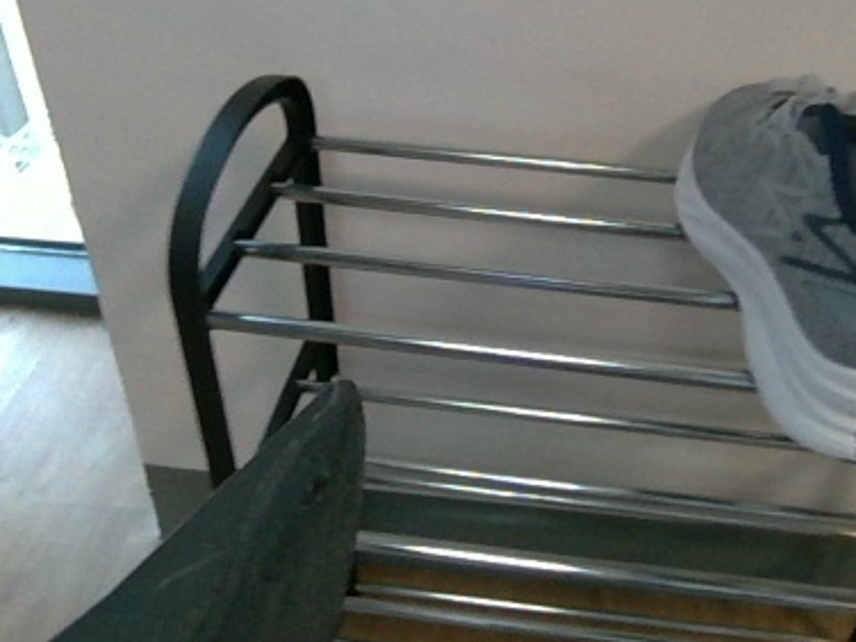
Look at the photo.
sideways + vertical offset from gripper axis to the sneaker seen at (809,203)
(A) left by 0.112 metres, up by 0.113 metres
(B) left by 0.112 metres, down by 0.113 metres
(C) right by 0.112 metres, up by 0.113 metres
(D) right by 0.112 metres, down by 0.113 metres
(D) right by 0.112 metres, down by 0.113 metres

